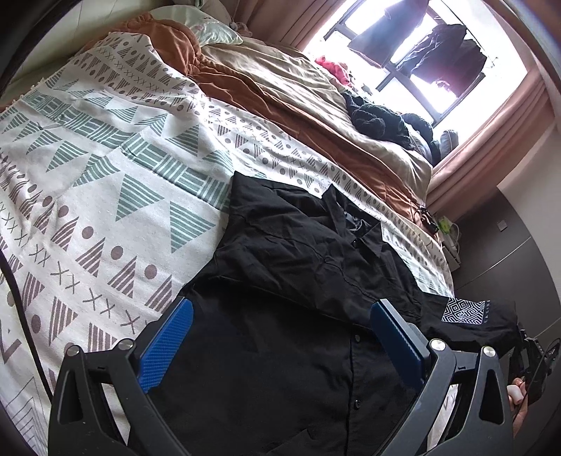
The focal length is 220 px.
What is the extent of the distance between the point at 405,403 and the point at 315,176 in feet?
1.691

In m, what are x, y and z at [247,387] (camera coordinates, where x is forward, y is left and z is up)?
(0.166, 0.029, -0.139)

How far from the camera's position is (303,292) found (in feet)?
0.818

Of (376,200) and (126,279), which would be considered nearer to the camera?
(126,279)

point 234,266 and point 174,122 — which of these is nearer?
point 234,266

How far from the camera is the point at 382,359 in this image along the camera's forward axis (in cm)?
27.7

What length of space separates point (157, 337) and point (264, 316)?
6.15 inches

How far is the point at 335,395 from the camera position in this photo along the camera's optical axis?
8.05 inches

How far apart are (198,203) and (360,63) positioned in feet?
6.928

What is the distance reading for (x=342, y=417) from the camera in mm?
187

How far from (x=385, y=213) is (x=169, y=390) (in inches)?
26.42

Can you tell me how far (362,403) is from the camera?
0.686 feet

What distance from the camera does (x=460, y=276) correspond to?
1262 mm

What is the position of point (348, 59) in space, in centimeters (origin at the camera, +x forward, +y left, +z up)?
(131.5, -60.1, 153.1)

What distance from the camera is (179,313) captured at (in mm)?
98

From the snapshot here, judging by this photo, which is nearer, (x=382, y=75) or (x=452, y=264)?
(x=452, y=264)

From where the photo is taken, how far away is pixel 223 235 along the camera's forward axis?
0.251m
